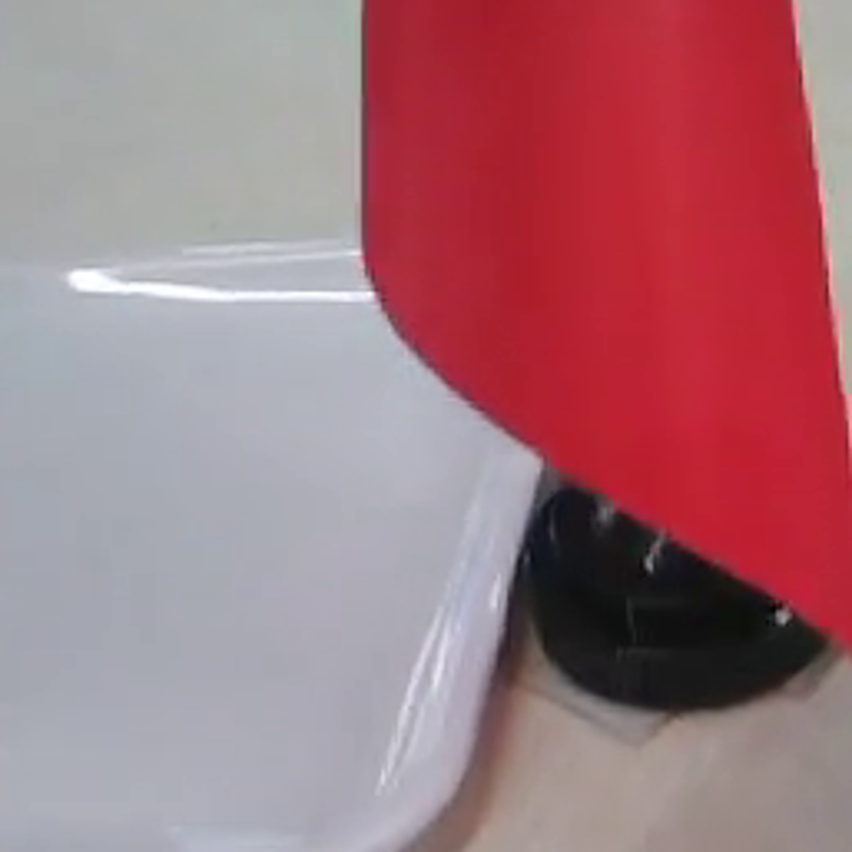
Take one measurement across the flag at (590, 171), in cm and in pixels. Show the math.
Real size ≈ 5.7 cm
Edges: (361, 201), (815, 143)
Size in pixels = √((815 − 361)² + (201 − 143)²) = 458 px
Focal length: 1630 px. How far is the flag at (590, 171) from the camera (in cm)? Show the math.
Distance = focal length × real size ÷ size in pixels = 1630 × 5.7 ÷ 458 = 20.3 cm
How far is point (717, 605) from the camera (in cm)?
31.0
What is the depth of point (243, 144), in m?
0.54
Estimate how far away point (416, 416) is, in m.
0.40
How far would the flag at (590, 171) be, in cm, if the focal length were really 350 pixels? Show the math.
Distance = focal length × real size ÷ size in pixels = 350 × 5.7 ÷ 458 = 4.4 cm
